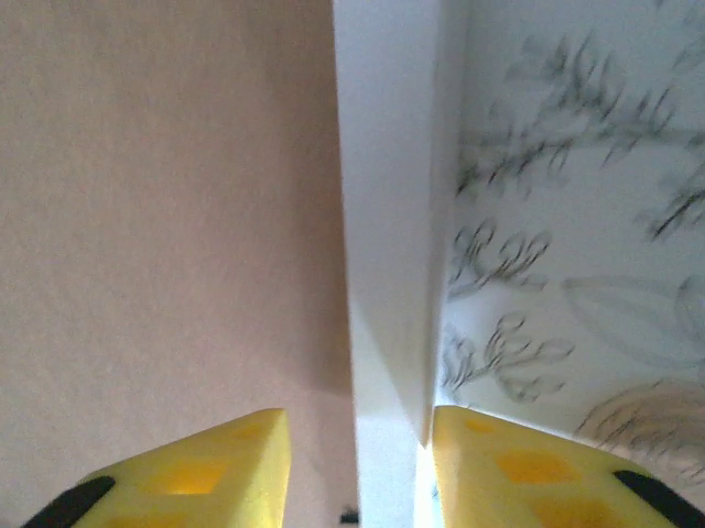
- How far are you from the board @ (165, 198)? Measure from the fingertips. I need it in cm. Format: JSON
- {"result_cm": 7.3}
